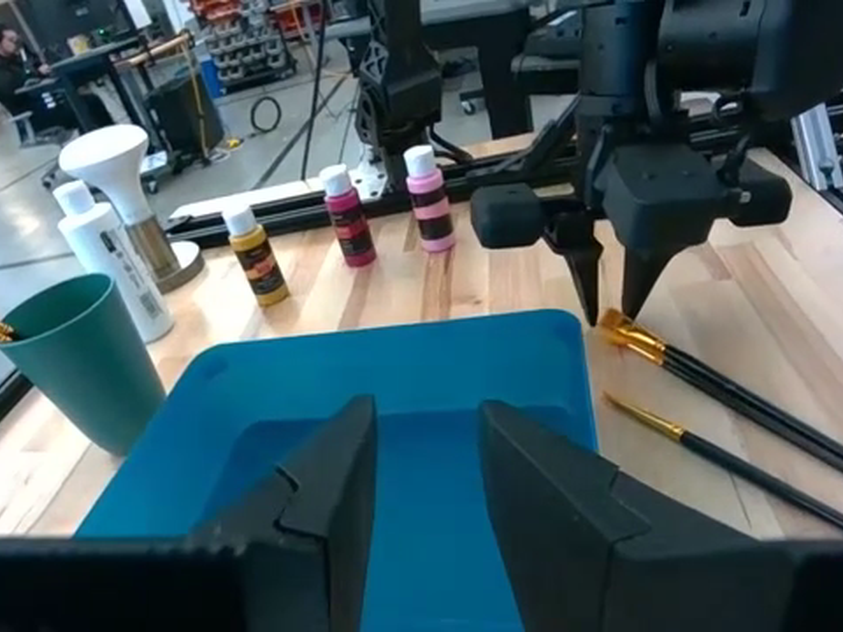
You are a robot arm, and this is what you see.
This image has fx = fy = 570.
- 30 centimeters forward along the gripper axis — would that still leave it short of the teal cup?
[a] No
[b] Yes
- a
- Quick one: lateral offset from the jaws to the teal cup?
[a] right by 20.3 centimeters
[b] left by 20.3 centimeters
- b
